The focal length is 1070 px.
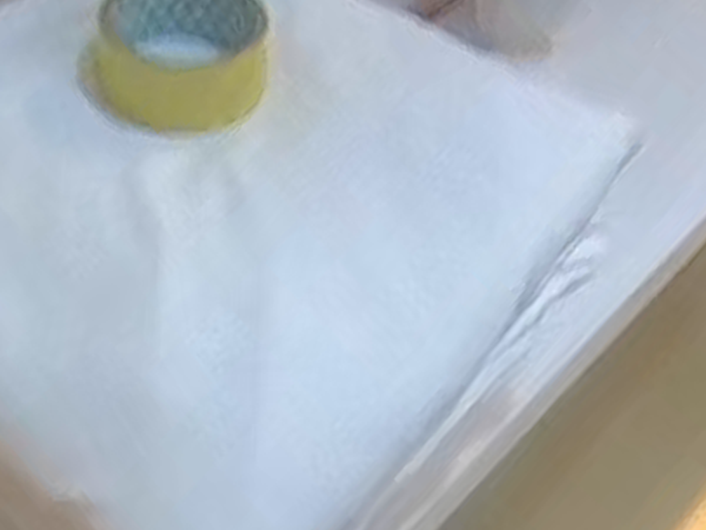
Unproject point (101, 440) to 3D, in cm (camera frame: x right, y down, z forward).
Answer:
(-10.4, 7.3, 44.1)

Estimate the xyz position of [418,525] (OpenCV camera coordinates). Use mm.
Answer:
(39, 156, 646)

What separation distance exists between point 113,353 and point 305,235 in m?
0.10

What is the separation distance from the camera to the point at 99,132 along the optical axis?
1.715ft

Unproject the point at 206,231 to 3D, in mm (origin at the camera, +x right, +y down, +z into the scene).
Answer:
(-67, -15, 486)

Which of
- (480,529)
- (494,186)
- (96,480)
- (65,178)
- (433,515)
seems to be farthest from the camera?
(480,529)

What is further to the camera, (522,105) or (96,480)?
(522,105)

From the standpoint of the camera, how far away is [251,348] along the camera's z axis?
1.519ft

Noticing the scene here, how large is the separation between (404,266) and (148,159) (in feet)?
0.43

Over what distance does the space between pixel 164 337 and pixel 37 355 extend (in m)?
0.05

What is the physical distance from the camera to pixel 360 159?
53.2cm

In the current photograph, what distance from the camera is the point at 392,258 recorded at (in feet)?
1.67

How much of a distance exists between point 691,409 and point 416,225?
1084mm

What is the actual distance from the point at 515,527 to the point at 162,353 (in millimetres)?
1110

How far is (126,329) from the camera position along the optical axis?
1.488 ft

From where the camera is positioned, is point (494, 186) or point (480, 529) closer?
point (494, 186)

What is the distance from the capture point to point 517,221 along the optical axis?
53.8cm

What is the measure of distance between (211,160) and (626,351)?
3.333ft

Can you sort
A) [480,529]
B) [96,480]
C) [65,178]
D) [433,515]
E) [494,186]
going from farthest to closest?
1. [480,529]
2. [433,515]
3. [494,186]
4. [65,178]
5. [96,480]

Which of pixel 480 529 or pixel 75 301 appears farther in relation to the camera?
pixel 480 529

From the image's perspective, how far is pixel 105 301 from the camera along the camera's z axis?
0.46 m

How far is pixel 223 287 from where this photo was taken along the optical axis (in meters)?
0.47

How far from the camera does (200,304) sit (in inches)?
18.28
